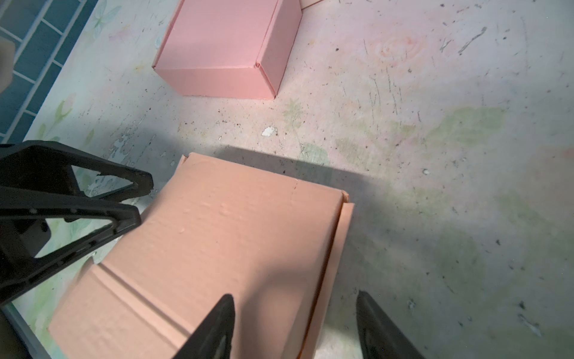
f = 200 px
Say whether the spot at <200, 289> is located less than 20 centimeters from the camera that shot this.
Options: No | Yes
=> Yes
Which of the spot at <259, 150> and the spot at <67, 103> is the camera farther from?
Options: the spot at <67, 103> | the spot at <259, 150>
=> the spot at <67, 103>
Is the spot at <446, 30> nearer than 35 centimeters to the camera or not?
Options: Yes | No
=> Yes
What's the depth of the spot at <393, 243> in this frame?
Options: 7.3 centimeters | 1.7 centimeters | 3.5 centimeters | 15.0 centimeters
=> 15.0 centimeters
